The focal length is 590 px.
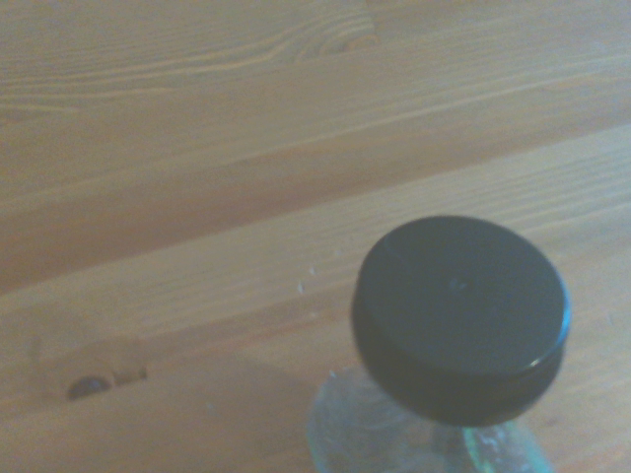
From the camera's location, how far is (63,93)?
328mm

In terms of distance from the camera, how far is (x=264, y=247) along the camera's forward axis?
311mm

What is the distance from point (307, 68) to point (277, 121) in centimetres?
3.8

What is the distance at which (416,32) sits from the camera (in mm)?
354

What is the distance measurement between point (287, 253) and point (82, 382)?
0.117m

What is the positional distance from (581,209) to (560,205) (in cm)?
1.2

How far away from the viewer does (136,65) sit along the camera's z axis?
33.6cm

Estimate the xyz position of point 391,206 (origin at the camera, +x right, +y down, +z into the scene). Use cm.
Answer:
(4.3, -2.0, 32.2)

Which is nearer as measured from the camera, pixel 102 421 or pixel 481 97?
pixel 102 421

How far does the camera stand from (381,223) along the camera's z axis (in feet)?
1.047

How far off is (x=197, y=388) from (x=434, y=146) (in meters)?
0.181

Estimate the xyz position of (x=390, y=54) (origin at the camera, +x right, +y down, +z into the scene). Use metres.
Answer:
(0.045, -0.110, 0.348)

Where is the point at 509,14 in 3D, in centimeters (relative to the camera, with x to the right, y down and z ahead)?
(11.8, -13.8, 36.2)

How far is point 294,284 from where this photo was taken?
30.7cm

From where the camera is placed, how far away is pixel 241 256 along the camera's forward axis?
1.013 ft

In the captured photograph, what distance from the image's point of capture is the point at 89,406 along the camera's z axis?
284 mm

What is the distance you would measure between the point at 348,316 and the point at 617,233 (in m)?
0.155

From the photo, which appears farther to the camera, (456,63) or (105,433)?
(456,63)

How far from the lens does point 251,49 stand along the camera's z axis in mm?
344

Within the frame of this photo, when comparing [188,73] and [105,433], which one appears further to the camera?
[188,73]

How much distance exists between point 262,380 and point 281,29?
201mm
